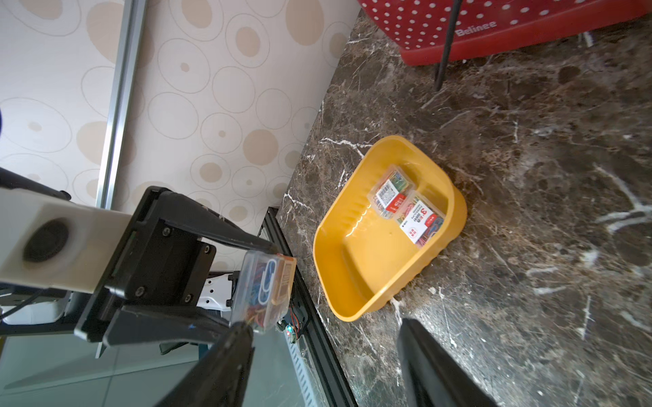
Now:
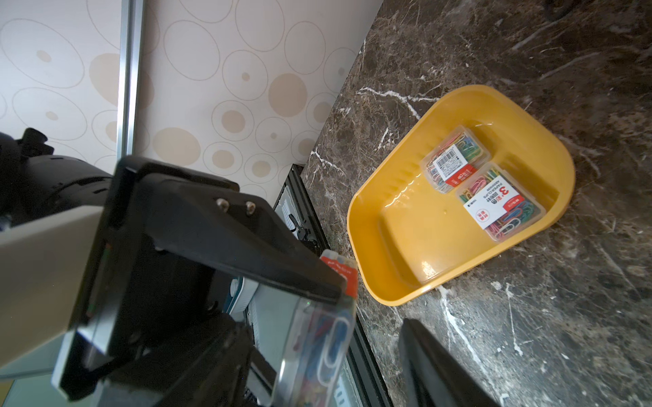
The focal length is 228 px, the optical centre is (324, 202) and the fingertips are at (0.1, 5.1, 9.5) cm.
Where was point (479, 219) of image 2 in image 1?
[411, 236]
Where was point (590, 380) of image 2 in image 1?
[500, 356]
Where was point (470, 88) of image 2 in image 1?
[390, 137]
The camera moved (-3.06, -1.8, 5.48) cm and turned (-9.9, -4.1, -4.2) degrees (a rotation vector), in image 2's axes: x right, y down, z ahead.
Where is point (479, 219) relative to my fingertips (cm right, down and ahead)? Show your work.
In image 1: (411, 236)
Lens distortion: small
Corrected for the turn = (411, 236) rotated by (9.9, 4.1, 4.2) degrees = (428, 204)
Disparity in x = 428 - 479 = -51 px
Pixels from centre = 428 - 324 = 104 px
Depth = (focal length * move right - pixels from centre * move ahead) / disparity = (228 * (-3.06) - 104 * 5.48) / (-51) = (-697.68 - 569.92) / (-51) = -1267.6 / (-51) = 24.9 cm
Right of the camera = (x - centre x) * depth / focal length = (479 - 324) * 24.9 / 228 = 16.9 cm
Down from the camera = (y - centre y) * depth / focal length = (219 - 202) * 24.9 / 228 = 1.9 cm
Offset = (right, down, depth) - fingertips = (16.9, 1.9, 24.9) - (0.1, 5.1, 9.5) = (16.8, -3.2, 15.4) cm
Between the fingers? no
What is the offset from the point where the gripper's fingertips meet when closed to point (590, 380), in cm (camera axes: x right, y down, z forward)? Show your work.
In image 1: (500, 356)
Lens distortion: small
Corrected for the turn = (500, 356) rotated by (9.9, 4.1, 4.2) degrees = (498, 323)
Disparity in x = 498 - 590 = -92 px
Pixels from centre = 498 - 324 = 174 px
Depth = (focal length * move right - pixels from centre * move ahead) / disparity = (228 * (-3.06) - 174 * 5.48) / (-92) = (-697.68 - 953.52) / (-92) = -1651.2 / (-92) = 17.9 cm
Right of the camera ≈ 20.9 cm
Down from the camera ≈ 13.1 cm
Offset = (right, down, depth) - fingertips = (20.9, 13.1, 17.9) - (0.1, 5.1, 9.5) = (20.8, 8.0, 8.4) cm
Between the fingers? no
